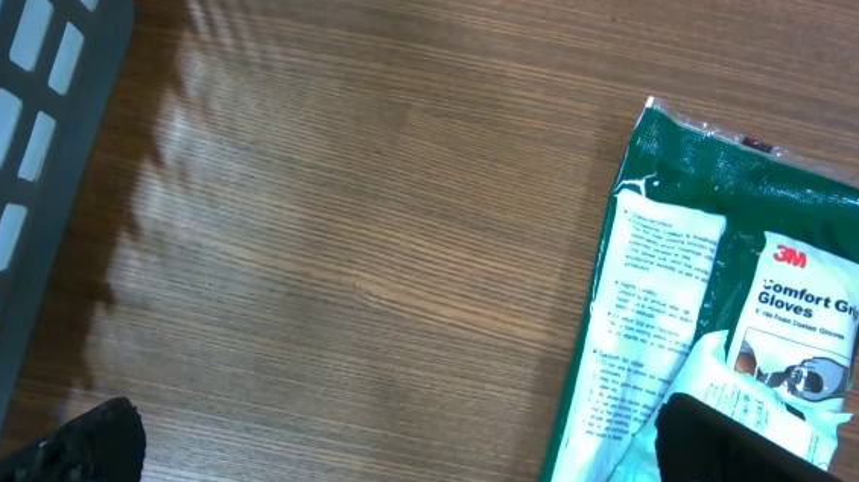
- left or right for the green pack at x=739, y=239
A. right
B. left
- A
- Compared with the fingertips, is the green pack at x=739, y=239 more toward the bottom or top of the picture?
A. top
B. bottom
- A
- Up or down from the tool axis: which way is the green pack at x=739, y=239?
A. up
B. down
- B
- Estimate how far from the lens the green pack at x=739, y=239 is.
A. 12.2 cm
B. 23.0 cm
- B
